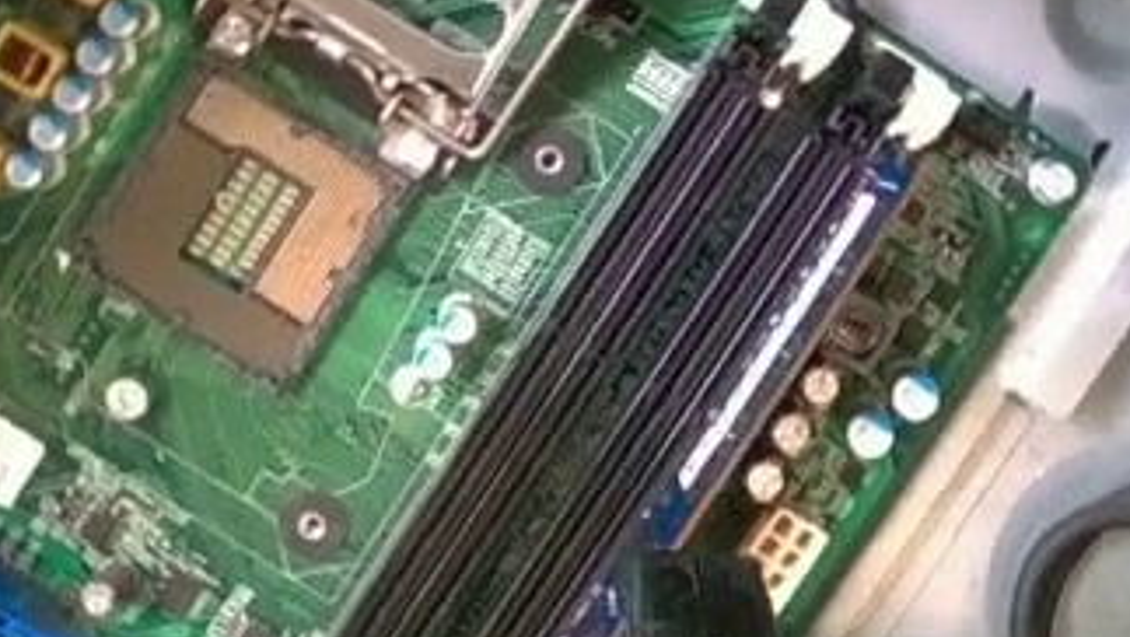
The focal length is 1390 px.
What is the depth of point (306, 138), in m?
0.231
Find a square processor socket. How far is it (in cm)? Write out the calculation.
Pixel: (243, 225)
Opposite edges: (138, 161), (348, 288)
Size in the image = √((348 − 138)² + (288 − 161)²) = 245 px
Physical size ≈ 4.1 cm
Distance = focal length × physical size ÷ size in the image = 1390 × 4.1 ÷ 245 = 23.3 cm
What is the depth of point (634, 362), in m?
0.236
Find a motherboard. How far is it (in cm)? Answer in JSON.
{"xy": [113, 285], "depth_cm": 23.3}
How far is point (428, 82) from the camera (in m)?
0.228
